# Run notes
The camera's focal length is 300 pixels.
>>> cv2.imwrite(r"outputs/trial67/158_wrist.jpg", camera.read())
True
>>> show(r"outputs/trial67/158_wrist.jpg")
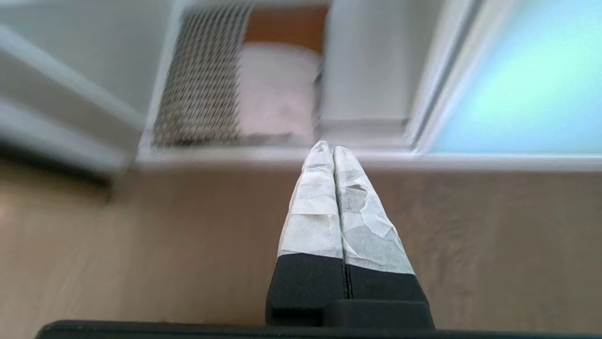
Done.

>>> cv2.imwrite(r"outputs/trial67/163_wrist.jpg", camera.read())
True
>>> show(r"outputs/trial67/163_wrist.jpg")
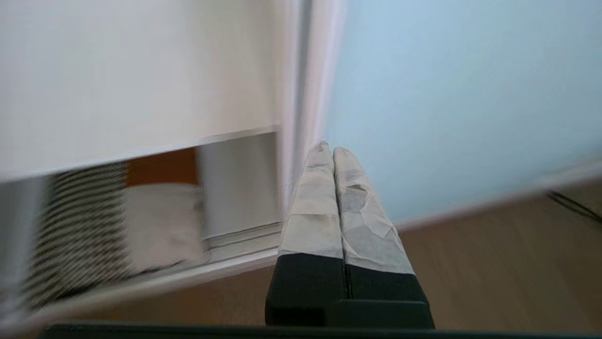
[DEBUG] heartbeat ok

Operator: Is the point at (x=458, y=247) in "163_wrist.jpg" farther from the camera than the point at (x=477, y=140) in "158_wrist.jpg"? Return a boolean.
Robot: True
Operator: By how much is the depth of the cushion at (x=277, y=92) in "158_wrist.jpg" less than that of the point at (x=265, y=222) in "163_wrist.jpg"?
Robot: 23.6 cm.
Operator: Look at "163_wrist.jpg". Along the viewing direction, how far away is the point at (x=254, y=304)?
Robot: 87.3 cm.
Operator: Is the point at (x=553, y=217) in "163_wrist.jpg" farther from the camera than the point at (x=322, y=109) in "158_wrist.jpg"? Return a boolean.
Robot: True
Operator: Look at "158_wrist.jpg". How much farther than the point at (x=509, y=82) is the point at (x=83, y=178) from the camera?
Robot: 42.5 cm.
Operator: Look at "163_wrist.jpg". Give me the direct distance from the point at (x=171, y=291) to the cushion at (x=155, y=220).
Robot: 25.3 cm.
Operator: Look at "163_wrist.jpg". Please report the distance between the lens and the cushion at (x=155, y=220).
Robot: 75.7 cm.
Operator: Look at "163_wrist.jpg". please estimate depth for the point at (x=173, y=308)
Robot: 85.4 cm.
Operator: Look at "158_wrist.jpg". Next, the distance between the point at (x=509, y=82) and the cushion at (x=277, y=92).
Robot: 43.4 cm.
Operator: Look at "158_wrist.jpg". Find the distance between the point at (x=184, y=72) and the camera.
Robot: 76.1 cm.
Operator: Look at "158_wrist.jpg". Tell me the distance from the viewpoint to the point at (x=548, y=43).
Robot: 36.1 cm.
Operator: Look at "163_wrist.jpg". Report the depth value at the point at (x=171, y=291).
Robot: 87.3 cm.
